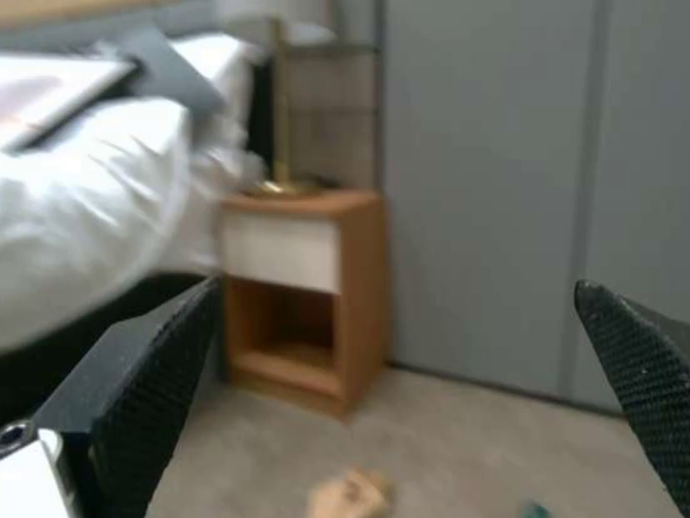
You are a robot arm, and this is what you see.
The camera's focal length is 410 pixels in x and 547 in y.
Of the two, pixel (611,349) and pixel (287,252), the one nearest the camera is pixel (611,349).
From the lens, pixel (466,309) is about 85 cm away.
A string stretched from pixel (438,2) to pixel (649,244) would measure 51 cm.
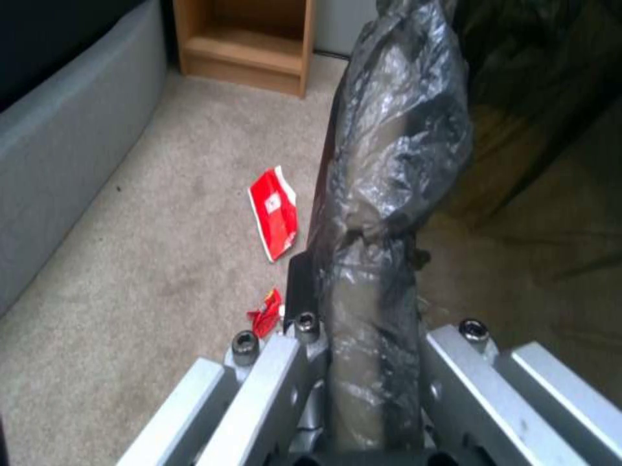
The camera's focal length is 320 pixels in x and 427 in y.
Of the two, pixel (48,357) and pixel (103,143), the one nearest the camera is pixel (48,357).
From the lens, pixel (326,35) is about 116 cm away.
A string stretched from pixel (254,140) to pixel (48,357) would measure 54 cm.
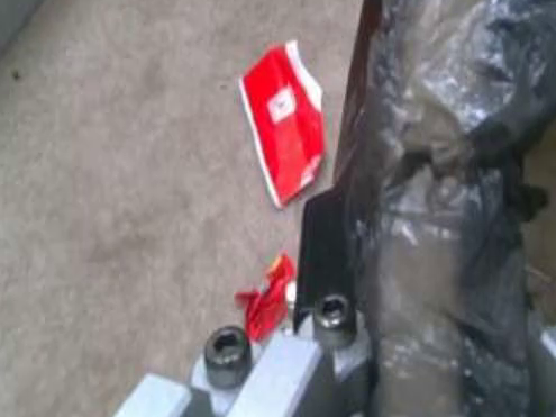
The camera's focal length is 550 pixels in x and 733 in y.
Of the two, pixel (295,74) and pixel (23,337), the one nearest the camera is pixel (23,337).
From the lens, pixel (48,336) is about 51 cm away.
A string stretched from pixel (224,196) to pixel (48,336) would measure 20 cm.
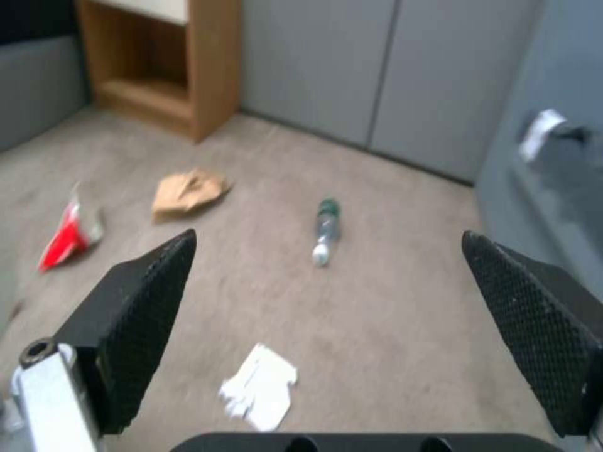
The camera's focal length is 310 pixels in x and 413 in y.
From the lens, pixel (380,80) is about 106 cm away.
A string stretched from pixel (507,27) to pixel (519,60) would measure 8 cm.
